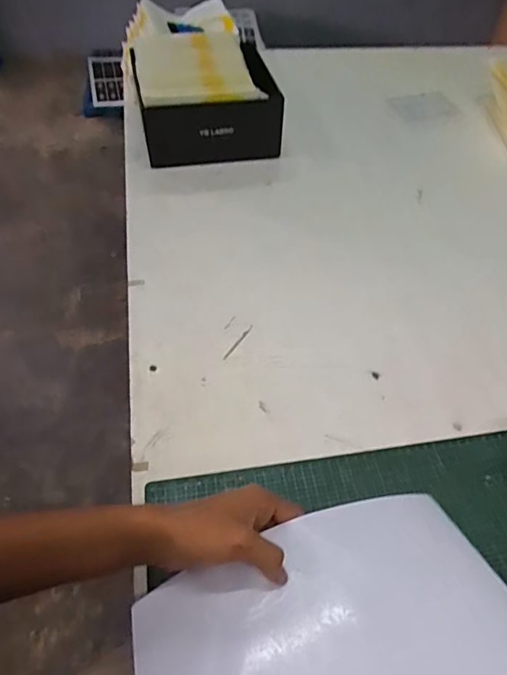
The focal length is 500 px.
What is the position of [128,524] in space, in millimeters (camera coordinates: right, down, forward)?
(-95, 144, 383)

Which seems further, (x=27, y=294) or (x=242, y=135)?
(x=27, y=294)

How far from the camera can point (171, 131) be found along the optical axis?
787 millimetres

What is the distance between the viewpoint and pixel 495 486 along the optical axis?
0.506 meters

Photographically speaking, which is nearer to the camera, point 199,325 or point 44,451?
point 199,325

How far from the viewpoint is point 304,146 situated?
88.7 centimetres

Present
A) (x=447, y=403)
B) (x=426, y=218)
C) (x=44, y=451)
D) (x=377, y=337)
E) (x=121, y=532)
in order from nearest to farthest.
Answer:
(x=121, y=532)
(x=447, y=403)
(x=377, y=337)
(x=426, y=218)
(x=44, y=451)

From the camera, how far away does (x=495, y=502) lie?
498mm

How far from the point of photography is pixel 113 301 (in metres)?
1.601

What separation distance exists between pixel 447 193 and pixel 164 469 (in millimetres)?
628

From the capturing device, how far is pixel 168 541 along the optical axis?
0.376 metres

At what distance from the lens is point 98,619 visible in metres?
1.081

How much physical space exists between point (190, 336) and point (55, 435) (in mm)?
910

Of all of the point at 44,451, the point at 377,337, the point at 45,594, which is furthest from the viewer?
the point at 44,451

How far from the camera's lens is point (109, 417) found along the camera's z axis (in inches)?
53.26

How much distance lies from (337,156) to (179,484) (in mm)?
618

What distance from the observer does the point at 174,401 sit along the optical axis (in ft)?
1.862

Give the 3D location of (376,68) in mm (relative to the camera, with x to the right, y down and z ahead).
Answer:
(239, -522, 990)

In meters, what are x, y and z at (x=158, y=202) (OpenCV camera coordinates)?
(-0.147, -0.207, 0.795)

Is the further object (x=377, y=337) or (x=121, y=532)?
(x=377, y=337)

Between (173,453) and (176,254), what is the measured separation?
1.053ft

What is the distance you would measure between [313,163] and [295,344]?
1.252 ft

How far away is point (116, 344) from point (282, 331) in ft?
3.214
